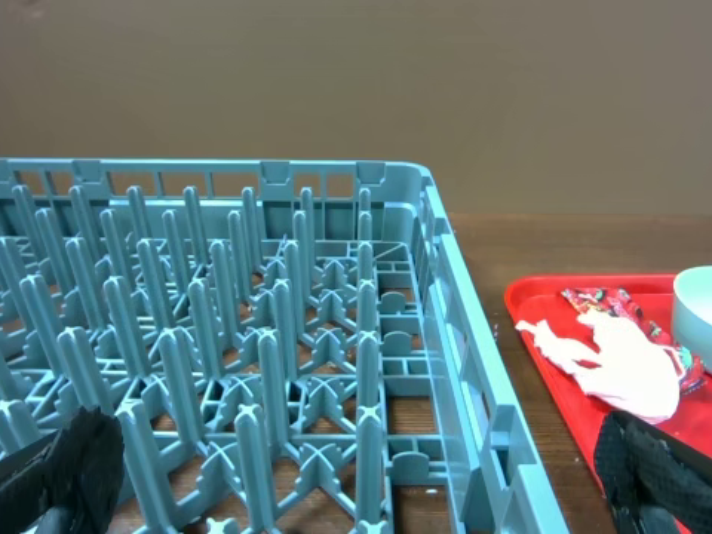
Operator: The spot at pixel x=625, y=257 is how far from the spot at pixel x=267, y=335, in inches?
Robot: Estimated: 17.1 inches.
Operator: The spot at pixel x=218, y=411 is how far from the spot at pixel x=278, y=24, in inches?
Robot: Estimated: 16.3 inches.
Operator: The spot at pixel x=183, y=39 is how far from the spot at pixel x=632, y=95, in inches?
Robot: Estimated: 20.1 inches.
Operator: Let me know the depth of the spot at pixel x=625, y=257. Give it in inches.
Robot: The spot at pixel x=625, y=257 sits about 20.4 inches away.
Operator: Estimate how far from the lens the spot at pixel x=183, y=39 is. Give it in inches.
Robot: 20.8 inches from the camera.
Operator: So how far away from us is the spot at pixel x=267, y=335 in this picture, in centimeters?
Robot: It's about 24.9 centimeters away.
